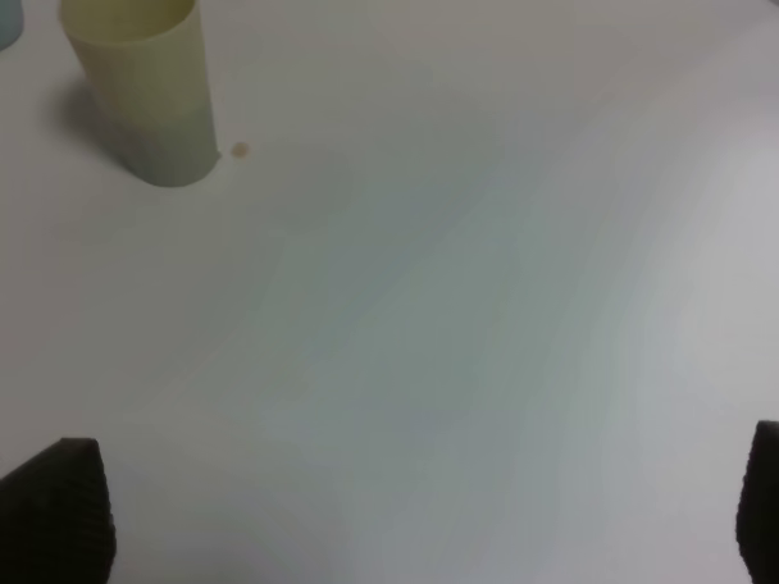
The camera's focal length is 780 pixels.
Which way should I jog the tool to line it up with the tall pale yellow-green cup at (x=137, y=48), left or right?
Pretty sure it's left.

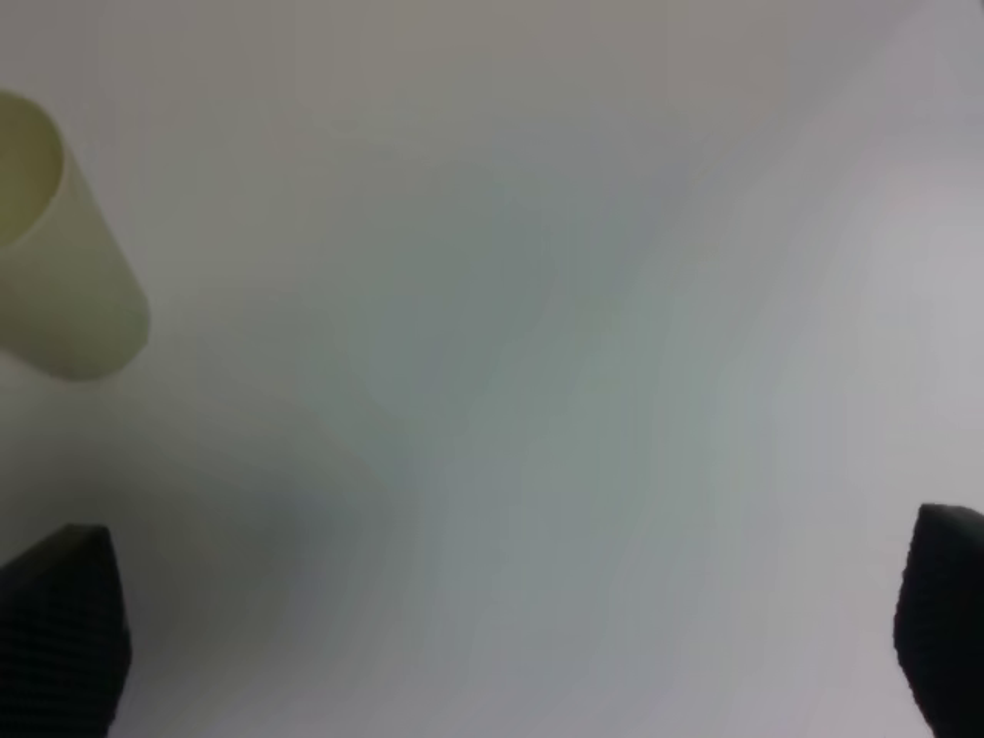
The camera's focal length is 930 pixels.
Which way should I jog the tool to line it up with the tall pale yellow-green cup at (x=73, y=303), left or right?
Pretty sure it's left.

